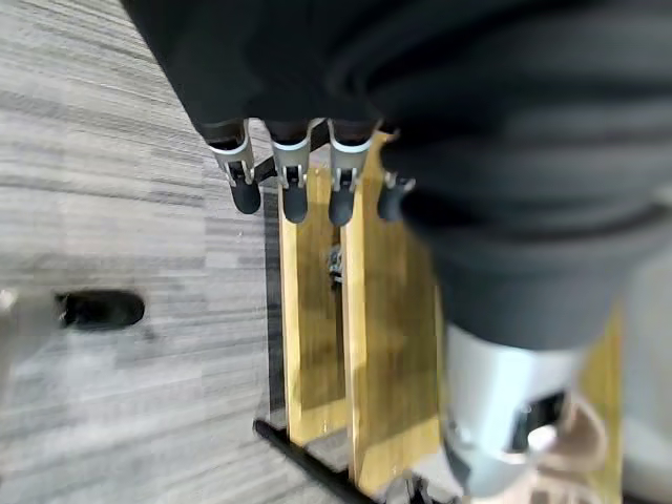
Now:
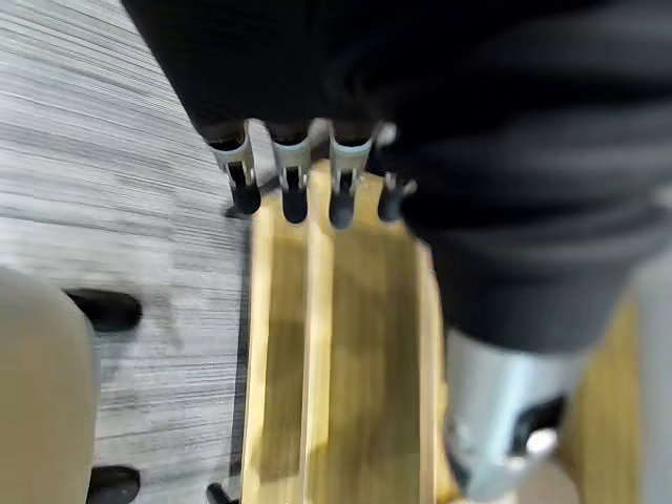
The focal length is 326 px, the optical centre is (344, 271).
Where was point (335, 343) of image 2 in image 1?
[368, 286]
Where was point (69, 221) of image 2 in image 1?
[117, 191]
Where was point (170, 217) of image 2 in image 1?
[203, 186]
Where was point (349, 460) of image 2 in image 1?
[383, 379]
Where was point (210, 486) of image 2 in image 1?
[257, 420]
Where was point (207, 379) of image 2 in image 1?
[245, 330]
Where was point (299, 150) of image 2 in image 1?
on the gripper
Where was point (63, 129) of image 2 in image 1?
[101, 105]
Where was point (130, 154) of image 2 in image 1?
[163, 128]
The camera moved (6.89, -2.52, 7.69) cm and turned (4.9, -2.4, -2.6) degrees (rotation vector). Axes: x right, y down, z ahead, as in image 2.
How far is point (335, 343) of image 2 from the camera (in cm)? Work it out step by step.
Same point in image 1: (368, 286)
Lens distortion: small
Without the rotation = (368, 286) rotated by (-4.9, 2.4, 2.6) degrees = (381, 316)
Parallax in x = 381 - 335 = 46 px
Pixels from centre = 381 - 344 = 37 px
Depth = (focal length × move right - pixels from centre × move ahead) / parallax = (326 × 6.89 - 37 × 7.69) / 46 = (2246.14 - 284.53) / 46 = 1961.61 / 46 = 42.6 cm
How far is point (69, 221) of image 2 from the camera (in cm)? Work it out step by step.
Same point in image 1: (117, 191)
Lens distortion: small
Without the rotation = (117, 191) rotated by (-4.9, 2.4, 2.6) degrees = (144, 212)
Parallax in x = 144 - 69 = 75 px
Pixels from centre = 144 - 344 = -200 px
Depth = (focal length × move right - pixels from centre × move ahead) / parallax = (326 × 6.89 - (-200) × 7.69) / 75 = (2246.14 - (-1538)) / 75 = 3784.14 / 75 = 50.5 cm
